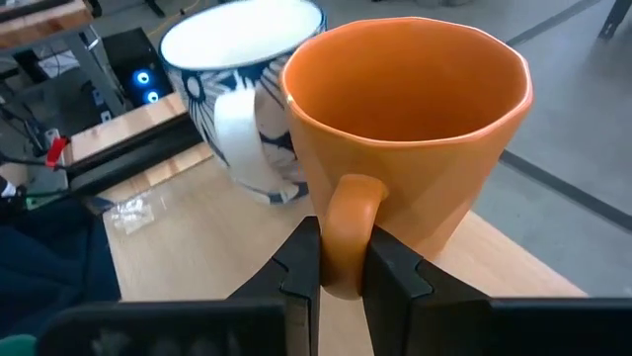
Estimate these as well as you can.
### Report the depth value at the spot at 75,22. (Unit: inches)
44.0 in.

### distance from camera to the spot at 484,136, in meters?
0.090 m.

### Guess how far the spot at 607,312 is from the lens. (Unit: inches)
1.4 in.

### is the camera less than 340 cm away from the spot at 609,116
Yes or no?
Yes.

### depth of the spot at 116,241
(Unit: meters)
0.213 m.

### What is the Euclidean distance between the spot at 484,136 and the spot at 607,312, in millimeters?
62 mm.

